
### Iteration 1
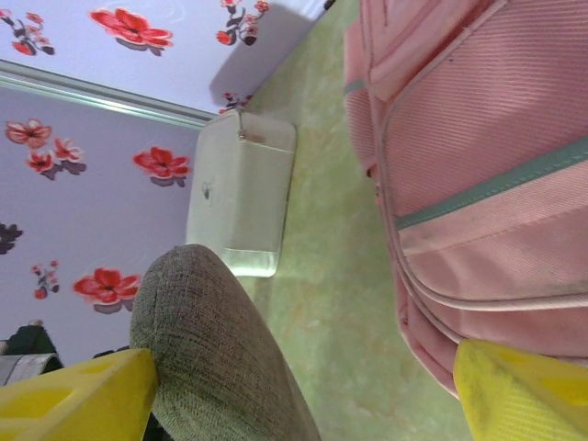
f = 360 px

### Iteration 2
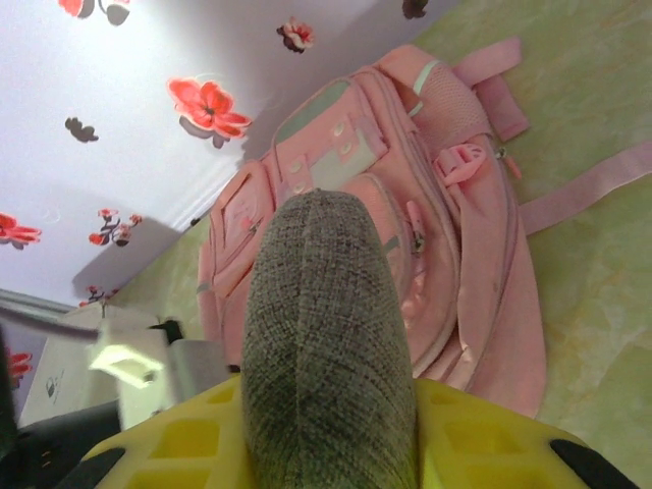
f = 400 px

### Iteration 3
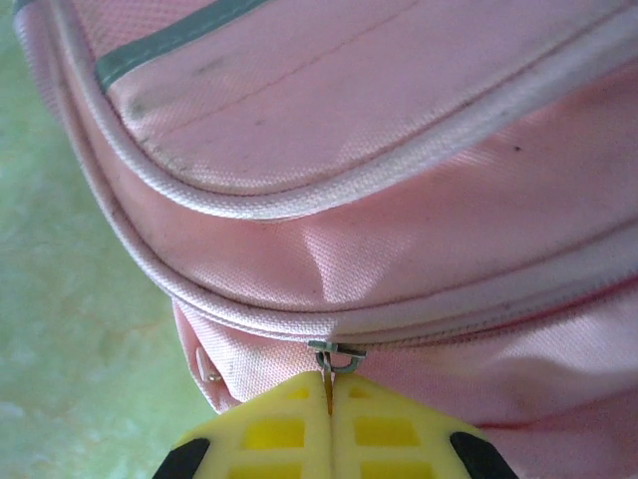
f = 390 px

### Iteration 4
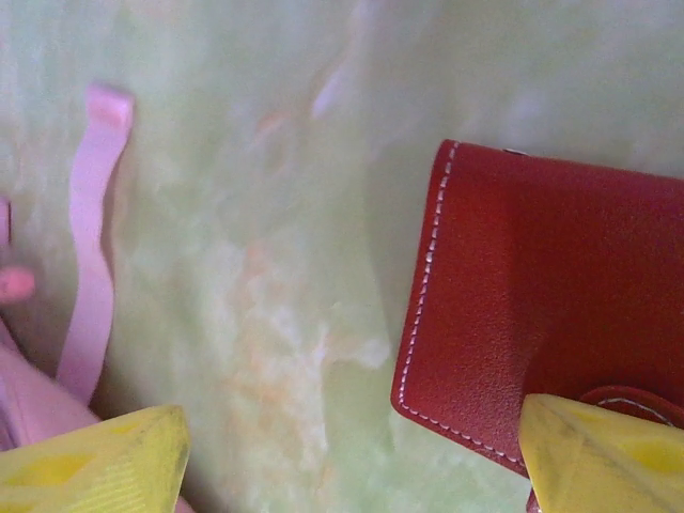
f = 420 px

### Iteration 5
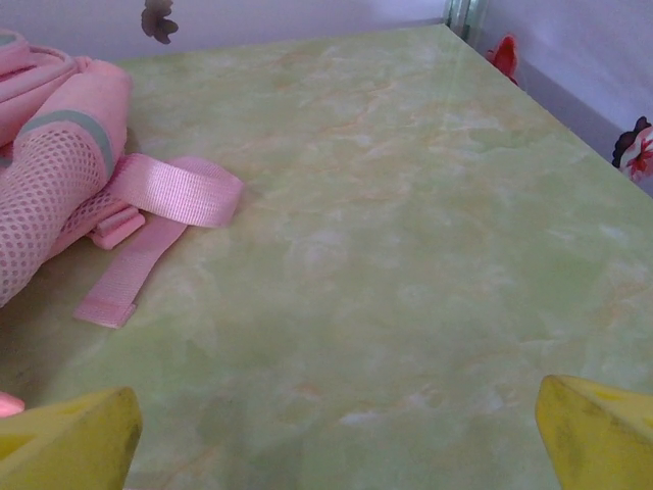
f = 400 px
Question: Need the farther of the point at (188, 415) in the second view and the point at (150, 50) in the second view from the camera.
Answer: the point at (150, 50) in the second view

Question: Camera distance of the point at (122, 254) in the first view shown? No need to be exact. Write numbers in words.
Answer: seventy centimetres

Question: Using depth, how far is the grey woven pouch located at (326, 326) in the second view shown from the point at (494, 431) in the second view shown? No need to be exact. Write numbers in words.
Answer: four centimetres

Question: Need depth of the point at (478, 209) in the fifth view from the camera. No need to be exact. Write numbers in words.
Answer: twenty-three centimetres

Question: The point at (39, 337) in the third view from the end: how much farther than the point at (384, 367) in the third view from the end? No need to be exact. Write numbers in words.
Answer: thirteen centimetres

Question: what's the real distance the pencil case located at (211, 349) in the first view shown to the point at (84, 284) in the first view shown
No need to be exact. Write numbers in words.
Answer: sixty-eight centimetres

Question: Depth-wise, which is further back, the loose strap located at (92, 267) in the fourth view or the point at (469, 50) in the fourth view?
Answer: the loose strap located at (92, 267) in the fourth view

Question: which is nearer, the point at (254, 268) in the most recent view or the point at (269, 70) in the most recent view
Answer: the point at (254, 268) in the most recent view

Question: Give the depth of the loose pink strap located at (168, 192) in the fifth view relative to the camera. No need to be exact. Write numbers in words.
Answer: nineteen centimetres

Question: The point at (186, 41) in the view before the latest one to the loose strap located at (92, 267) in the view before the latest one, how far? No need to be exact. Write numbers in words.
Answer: eleven centimetres

